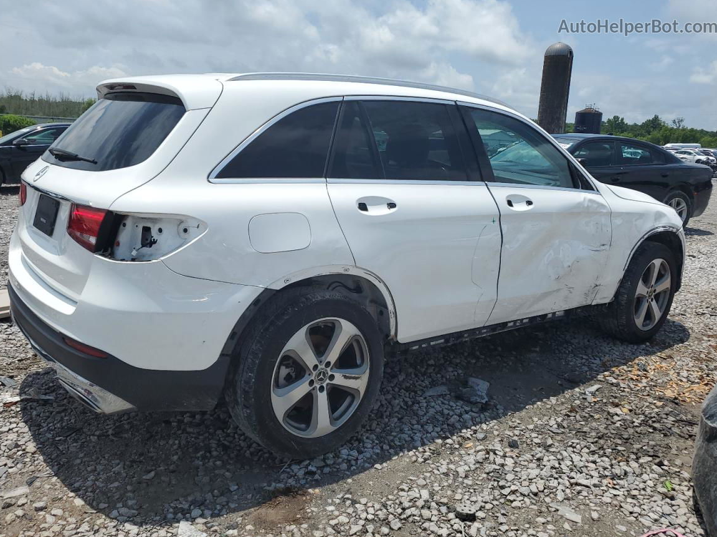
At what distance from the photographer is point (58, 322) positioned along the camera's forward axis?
2687mm

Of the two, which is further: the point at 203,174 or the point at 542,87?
the point at 542,87

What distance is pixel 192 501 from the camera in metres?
2.77

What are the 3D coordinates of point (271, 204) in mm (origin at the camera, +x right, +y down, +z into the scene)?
(-390, -289, 2741)

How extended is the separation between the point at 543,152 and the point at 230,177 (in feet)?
7.67

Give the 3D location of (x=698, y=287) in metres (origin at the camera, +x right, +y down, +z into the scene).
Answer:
(3.96, 0.22, 7.06)

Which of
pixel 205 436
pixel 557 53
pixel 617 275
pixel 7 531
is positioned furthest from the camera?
pixel 557 53

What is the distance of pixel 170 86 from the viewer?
9.32 ft

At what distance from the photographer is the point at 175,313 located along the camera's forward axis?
99.8 inches

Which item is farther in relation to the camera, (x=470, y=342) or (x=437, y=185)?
(x=470, y=342)

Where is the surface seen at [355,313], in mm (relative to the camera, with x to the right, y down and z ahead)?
(-15, 225, 3037)

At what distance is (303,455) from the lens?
304 cm

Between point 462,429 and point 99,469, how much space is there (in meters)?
1.95

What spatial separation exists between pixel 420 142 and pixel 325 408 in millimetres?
1576

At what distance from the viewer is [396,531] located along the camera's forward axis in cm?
263

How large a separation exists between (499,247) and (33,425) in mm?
2816

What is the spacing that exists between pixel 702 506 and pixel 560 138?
7461 millimetres

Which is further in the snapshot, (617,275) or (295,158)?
(617,275)

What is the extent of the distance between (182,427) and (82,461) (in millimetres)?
536

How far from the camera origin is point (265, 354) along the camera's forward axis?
275cm

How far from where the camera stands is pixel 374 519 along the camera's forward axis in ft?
8.86

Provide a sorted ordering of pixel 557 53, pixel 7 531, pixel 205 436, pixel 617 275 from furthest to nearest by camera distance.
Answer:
pixel 557 53 > pixel 617 275 > pixel 205 436 > pixel 7 531

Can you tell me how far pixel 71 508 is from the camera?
2.68 m
